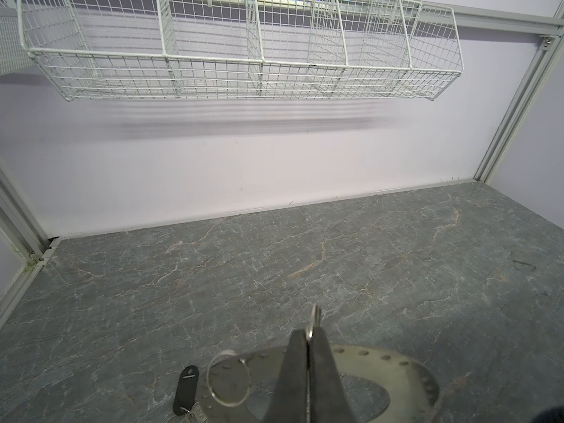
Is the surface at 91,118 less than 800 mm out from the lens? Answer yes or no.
yes

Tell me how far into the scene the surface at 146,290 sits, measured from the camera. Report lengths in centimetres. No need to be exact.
Roughly 41 cm.

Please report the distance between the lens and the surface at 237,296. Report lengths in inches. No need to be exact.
Estimated at 16 in.

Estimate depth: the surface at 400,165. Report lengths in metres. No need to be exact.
It's about 0.66 m away.

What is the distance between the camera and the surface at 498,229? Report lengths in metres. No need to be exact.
The camera is 0.53 m from the surface at 498,229.

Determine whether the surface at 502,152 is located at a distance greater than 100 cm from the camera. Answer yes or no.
no

